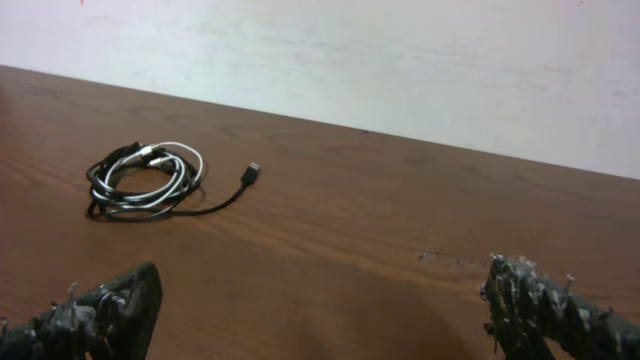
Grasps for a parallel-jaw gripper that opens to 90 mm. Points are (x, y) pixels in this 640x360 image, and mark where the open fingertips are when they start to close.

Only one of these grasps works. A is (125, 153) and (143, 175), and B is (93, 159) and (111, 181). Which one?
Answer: A

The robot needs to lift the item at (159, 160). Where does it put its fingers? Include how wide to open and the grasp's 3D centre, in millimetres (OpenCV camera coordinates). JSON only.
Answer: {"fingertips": [[160, 176], [201, 168]], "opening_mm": 51, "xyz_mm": [-179, -8, 427]}

